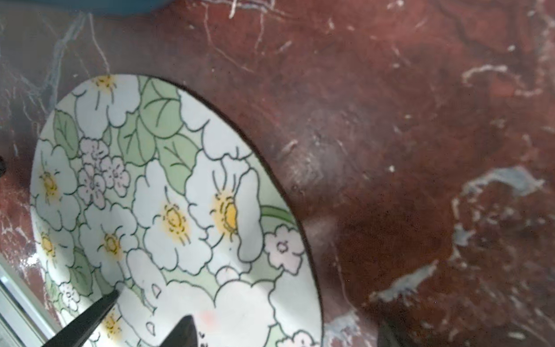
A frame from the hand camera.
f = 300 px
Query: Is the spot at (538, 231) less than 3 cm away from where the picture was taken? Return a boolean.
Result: false
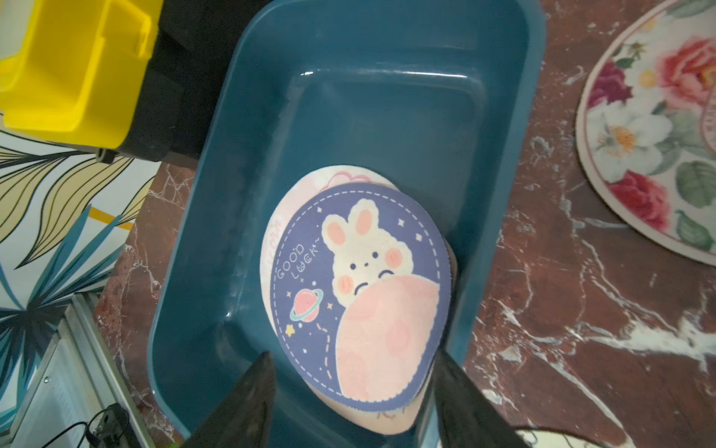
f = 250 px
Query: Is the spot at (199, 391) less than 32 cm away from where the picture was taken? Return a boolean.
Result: true
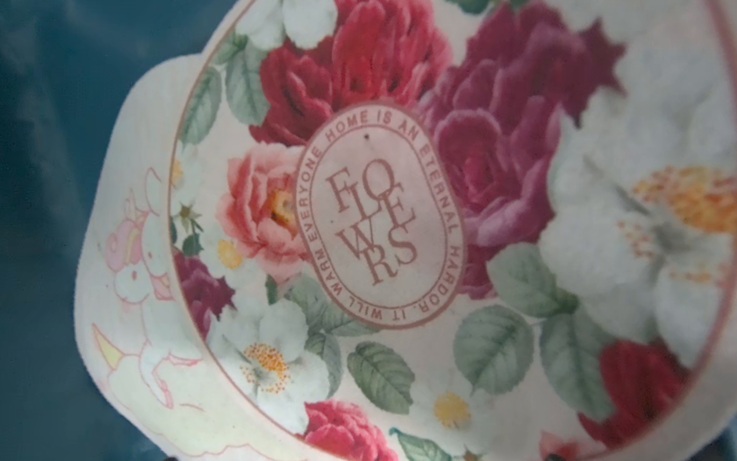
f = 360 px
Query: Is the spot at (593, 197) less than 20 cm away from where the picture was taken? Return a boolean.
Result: true
